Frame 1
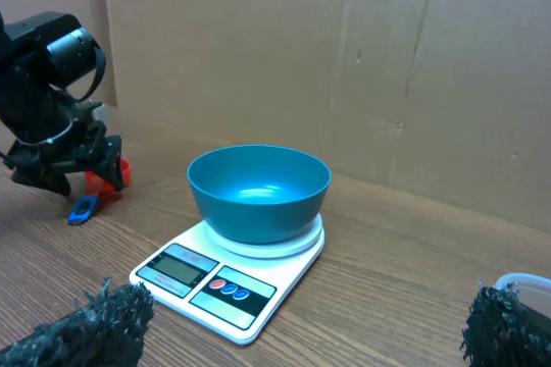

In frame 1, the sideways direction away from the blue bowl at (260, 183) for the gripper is right.
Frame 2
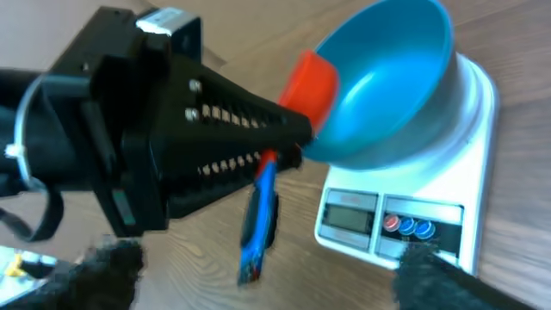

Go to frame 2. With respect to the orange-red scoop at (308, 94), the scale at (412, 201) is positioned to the right in the frame.
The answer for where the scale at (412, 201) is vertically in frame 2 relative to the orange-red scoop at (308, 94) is down.
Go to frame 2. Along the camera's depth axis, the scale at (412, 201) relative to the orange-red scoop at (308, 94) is farther.
